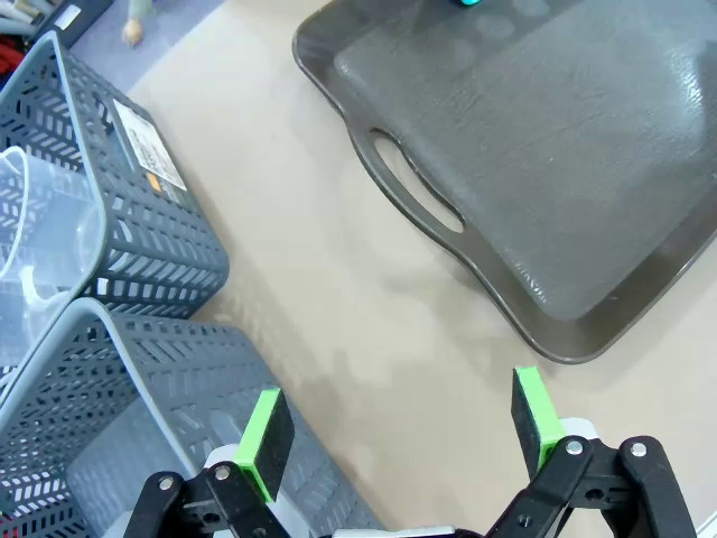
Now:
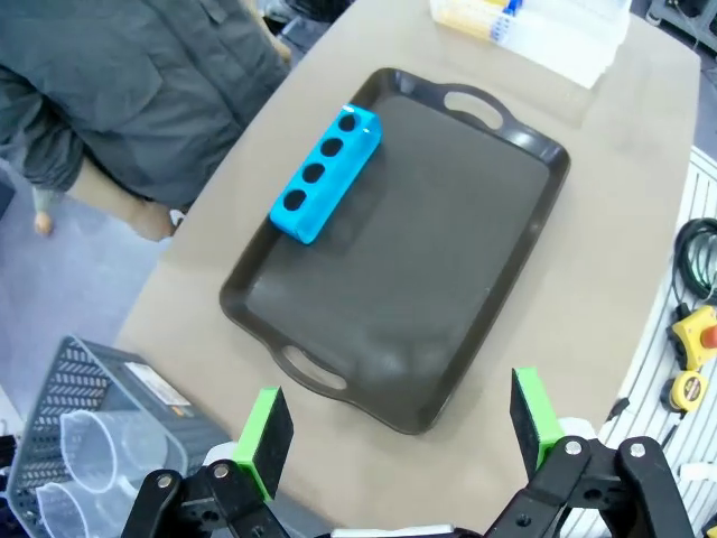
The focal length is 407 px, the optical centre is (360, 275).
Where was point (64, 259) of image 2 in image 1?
[144, 69]
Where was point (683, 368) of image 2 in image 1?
out of view
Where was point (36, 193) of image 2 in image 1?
[135, 0]
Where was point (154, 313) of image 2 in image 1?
[193, 58]
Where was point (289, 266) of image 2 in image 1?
[425, 26]
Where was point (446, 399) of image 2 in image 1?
[634, 320]
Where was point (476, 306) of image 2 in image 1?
[697, 194]
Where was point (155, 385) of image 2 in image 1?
[142, 141]
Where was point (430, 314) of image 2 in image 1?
[633, 173]
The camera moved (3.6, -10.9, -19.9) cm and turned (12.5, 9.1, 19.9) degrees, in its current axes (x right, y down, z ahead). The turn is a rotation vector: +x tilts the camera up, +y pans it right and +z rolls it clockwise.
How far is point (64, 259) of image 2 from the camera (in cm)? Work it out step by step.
In image 1: (144, 69)
Lens distortion: too large to triangulate
Estimated depth ~ 164.7 cm
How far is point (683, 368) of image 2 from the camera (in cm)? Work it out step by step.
In image 1: out of view, so can't triangulate
Estimated depth ~ 49.4 cm
